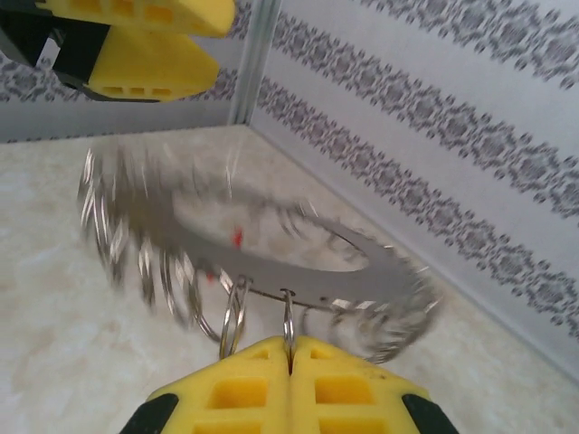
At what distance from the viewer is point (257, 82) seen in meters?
0.810

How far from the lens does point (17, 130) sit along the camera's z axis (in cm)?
56.9

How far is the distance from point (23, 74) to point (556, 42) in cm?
74.0

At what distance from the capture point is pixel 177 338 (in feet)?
1.168

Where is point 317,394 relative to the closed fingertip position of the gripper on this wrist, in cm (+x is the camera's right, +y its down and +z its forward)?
(0.5, -0.1, -2.2)

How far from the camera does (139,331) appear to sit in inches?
13.78

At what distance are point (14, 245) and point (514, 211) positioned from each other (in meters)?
0.640

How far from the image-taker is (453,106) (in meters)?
0.535

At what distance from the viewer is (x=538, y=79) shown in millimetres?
456

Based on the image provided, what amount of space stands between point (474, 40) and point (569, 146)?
0.192m

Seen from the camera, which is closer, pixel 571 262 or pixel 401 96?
pixel 571 262

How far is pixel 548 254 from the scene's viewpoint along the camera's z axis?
492mm

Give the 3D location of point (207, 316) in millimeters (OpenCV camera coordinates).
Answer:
(-89, 105, 387)

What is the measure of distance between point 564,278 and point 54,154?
2.474ft

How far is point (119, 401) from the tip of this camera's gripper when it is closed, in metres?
0.274

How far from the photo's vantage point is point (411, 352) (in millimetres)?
431

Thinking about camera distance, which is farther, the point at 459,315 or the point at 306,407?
the point at 459,315

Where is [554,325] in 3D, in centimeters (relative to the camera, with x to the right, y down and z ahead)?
(38.0, 15.0, 50.5)

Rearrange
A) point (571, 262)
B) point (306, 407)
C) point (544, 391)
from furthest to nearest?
point (571, 262) > point (544, 391) > point (306, 407)

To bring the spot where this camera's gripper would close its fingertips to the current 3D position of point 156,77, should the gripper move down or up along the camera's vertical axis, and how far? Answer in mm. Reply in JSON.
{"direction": "up", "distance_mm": 109}

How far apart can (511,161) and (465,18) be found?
21.2 centimetres

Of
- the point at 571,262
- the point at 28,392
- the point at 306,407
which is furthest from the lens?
the point at 571,262

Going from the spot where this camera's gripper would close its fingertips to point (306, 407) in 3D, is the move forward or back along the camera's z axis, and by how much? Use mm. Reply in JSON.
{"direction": "back", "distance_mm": 33}

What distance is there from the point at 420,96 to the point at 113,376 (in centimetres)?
55.9

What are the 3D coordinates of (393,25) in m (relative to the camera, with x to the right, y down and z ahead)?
(0.168, -0.317, 0.572)

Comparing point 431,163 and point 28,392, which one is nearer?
point 28,392

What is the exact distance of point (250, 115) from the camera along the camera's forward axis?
2.786 feet
